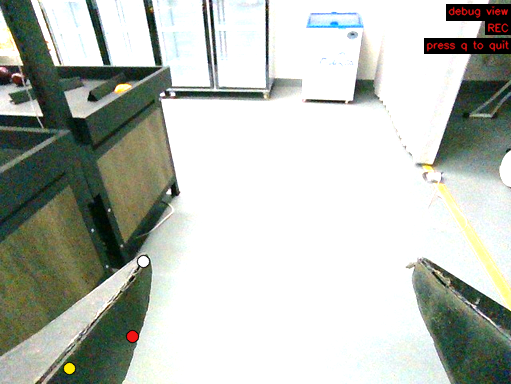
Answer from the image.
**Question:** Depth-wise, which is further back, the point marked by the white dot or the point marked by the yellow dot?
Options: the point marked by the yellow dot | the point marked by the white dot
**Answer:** the point marked by the white dot

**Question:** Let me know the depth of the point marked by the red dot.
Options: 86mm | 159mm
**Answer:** 86mm

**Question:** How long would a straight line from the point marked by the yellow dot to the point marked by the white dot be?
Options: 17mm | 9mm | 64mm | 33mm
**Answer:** 33mm

